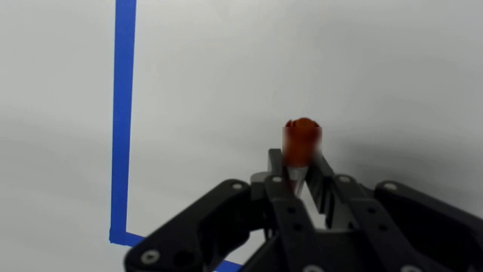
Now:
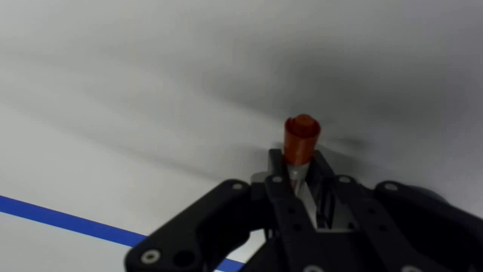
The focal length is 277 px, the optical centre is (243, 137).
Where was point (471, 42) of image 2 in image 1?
[412, 110]
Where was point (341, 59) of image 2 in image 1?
[344, 128]
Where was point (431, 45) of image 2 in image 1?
[391, 115]
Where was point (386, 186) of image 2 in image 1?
on the gripper
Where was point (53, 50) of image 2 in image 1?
[201, 146]
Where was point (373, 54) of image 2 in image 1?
[360, 123]
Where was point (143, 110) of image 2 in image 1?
[243, 171]
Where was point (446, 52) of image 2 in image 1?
[401, 116]
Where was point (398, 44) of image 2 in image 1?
[372, 116]
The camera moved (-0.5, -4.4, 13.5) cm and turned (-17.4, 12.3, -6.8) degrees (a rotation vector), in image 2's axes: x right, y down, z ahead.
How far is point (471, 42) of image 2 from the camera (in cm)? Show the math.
Match in image 1: (412, 110)
Lens distortion: small
Corrected for the turn = (412, 110) rotated by (17.4, -12.3, 6.8) degrees = (353, 44)
Shift in x = 353 - 471 = -118 px
Pixels from centre = 353 - 243 = 110 px
Depth = (focal length · move right - pixels from centre · move ahead) / shift = (277 · (-0.5) - 110 · 13.5) / (-118) = (-138.5 - 1485) / (-118) = -1623.5 / (-118) = 13.8 cm
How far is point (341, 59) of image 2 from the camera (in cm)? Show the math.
Match in image 1: (344, 128)
Lens distortion: small
Corrected for the turn = (344, 128) rotated by (17.4, -12.3, 6.8) degrees = (289, 52)
Shift in x = 289 - 341 = -52 px
Pixels from centre = 289 - 243 = 46 px
Depth = (focal length · move right - pixels from centre · move ahead) / shift = (277 · (-0.5) - 46 · 13.5) / (-52) = (-138.5 - 621) / (-52) = -759.5 / (-52) = 14.6 cm
